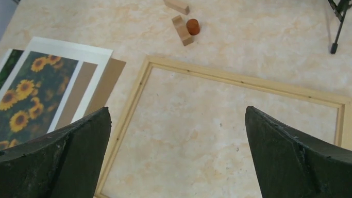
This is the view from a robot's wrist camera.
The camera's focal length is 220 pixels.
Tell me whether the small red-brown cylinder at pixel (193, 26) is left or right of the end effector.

right

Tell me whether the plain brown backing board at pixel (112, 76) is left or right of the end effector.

left

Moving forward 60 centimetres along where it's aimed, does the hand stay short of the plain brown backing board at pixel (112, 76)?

no

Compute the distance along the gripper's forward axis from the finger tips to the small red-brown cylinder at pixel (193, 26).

0.358 metres

